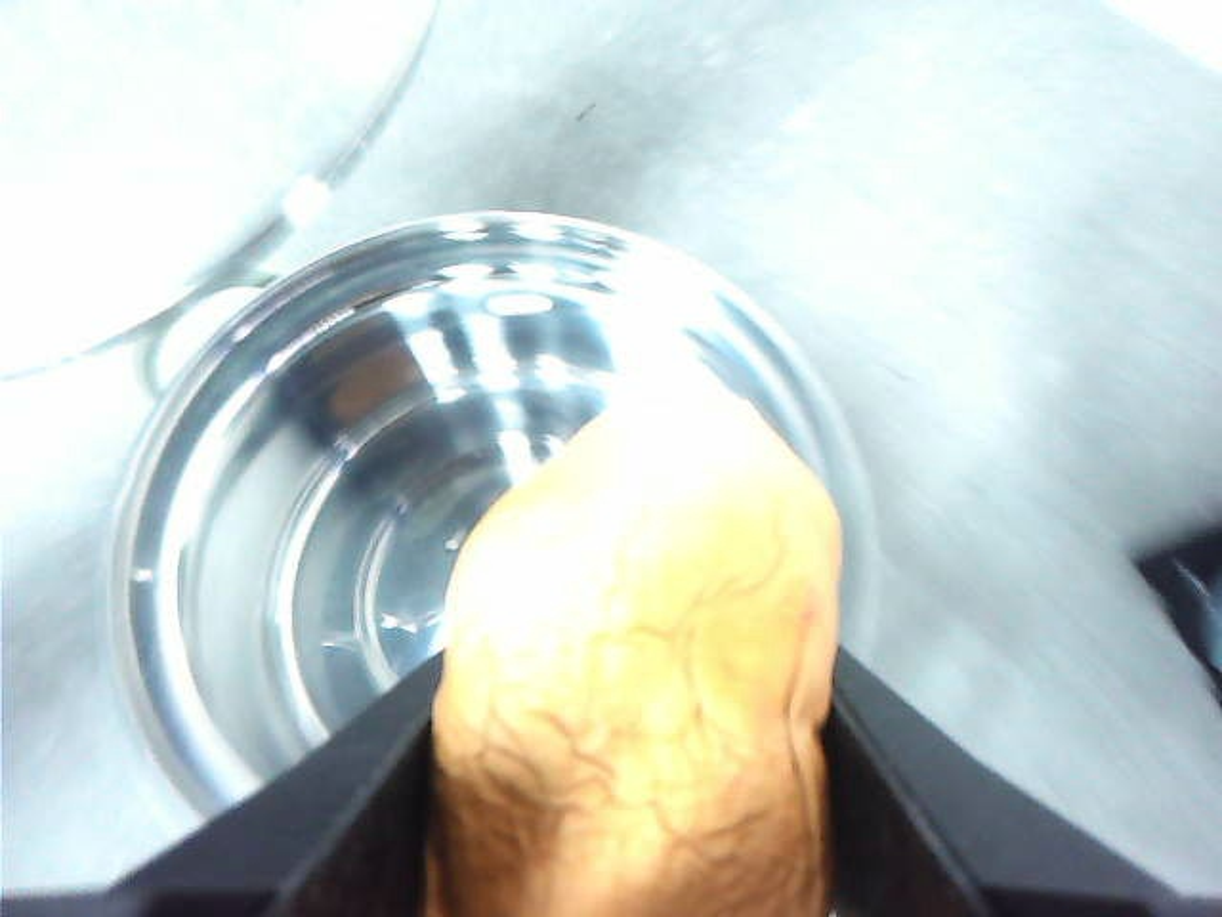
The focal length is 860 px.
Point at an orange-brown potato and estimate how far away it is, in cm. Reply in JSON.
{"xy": [631, 711], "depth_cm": 8.8}
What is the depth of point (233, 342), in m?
0.30
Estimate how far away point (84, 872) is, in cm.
36.2
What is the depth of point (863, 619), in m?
0.40
